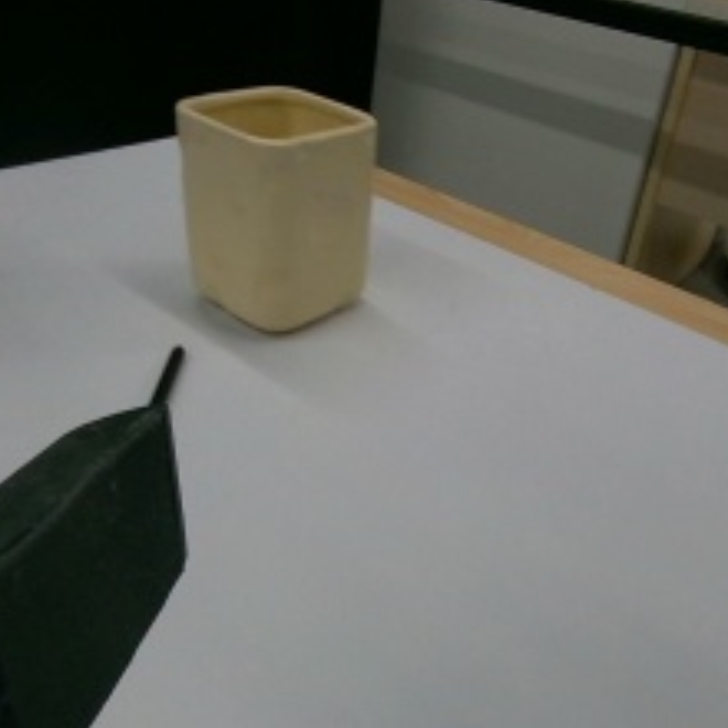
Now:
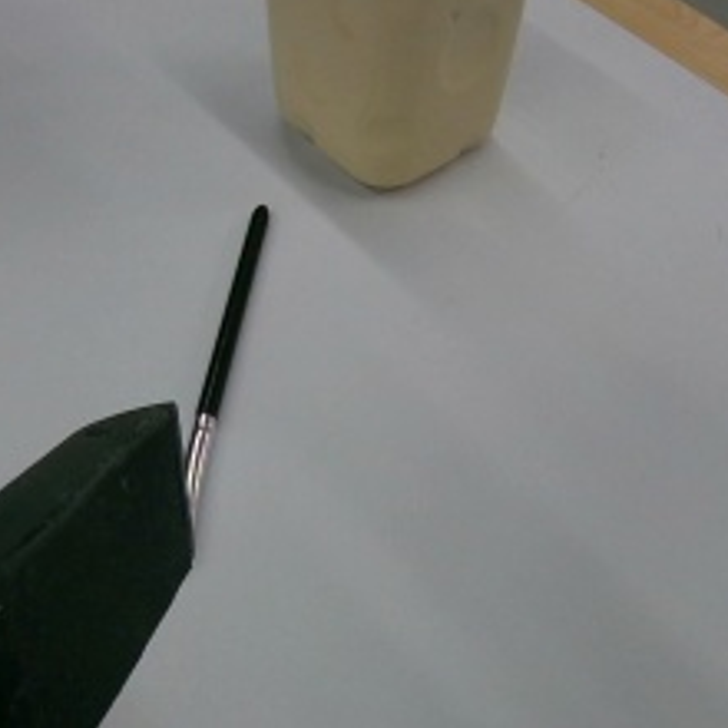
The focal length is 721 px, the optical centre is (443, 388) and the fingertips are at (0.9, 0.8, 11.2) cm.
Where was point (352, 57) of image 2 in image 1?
[245, 229]
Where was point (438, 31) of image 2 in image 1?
[305, 204]
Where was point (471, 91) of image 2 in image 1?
[335, 246]
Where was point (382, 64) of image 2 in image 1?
[266, 230]
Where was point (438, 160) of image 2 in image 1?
[319, 310]
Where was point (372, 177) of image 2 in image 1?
[266, 322]
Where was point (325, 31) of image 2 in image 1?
[225, 214]
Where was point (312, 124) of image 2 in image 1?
[219, 290]
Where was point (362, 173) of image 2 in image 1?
[258, 319]
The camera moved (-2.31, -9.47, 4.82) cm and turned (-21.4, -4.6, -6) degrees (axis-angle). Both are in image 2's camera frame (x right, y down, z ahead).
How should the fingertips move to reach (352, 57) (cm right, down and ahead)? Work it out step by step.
Match in image 1: (245, 229)
Lens distortion: small
With the camera's turn undone = (245, 229) rotated by (21.4, 4.6, 6) degrees = (313, -110)
Shift in y = -110 − 57 = -167 px
Pixels from centre = -110 − 388 = -498 px
Depth = (focal length × move down − pixels from centre × move ahead) ÷ shift = (721 × (-9.47) − (-498) × 4.82) ÷ (-167) = (-6827.87 − (-2400.36)) ÷ (-167) = -4427.51 ÷ (-167) = 26.5 cm
Right of the camera = (x − centre x) × depth ÷ focal length = (352 − 443) × 26.5 ÷ 721 = -3.3 cm
Down from the camera = (y − centre y) × depth ÷ focal length = (57 − 388) × 26.5 ÷ 721 = -12.2 cm
From the fingertips = (right, down, depth) − fingertips = (-3.3, -12.2, 26.5) − (0.9, 0.8, 11.2) = (-4.2, -13.0, 15.3) cm
Between the fingers? no
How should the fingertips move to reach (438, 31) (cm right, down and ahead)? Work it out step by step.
Match in image 1: (305, 204)
Lens distortion: small
With the camera's turn undone = (305, 204) rotated by (21.4, 4.6, 6) degrees = (383, -139)
Shift in y = -139 − 31 = -170 px
Pixels from centre = -139 − 388 = -527 px
Depth = (focal length × move down − pixels from centre × move ahead) ÷ shift = (721 × (-9.47) − (-527) × 4.82) ÷ (-170) = (-6827.87 − (-2540.14)) ÷ (-170) = -4287.73 ÷ (-170) = 25.2 cm
Right of the camera = (x − centre x) × depth ÷ focal length = (438 − 443) × 25.2 ÷ 721 = -0.2 cm
Down from the camera = (y − centre y) × depth ÷ focal length = (31 − 388) × 25.2 ÷ 721 = -12.5 cm
From the fingertips = (right, down, depth) − fingertips = (-0.2, -12.5, 25.2) − (0.9, 0.8, 11.2) = (-1.1, -13.3, 14.0) cm
Between the fingers? no
